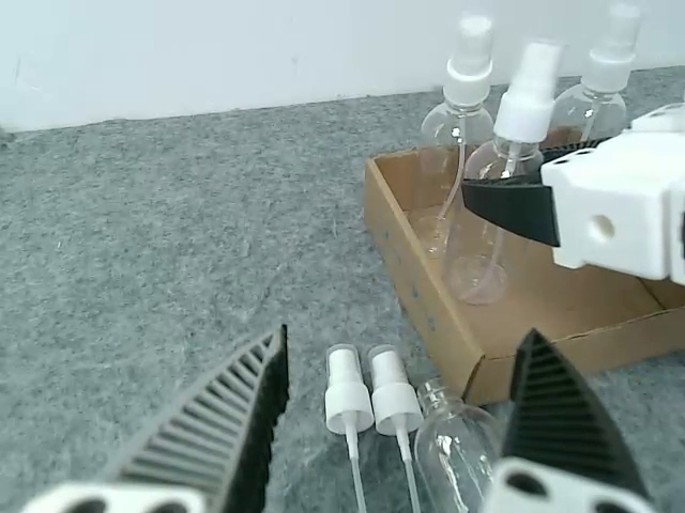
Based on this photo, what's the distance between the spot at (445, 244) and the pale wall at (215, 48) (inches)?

Straight line: 10.2in.

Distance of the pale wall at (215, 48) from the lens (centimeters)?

Roughly 40.0cm from the viewpoint.

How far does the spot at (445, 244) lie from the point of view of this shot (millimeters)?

287mm, roughly.

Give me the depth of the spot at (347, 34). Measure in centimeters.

The spot at (347, 34) sits about 40.9cm away.

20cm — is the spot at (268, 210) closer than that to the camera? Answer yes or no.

no

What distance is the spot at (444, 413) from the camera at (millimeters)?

It's roughly 220mm from the lens.

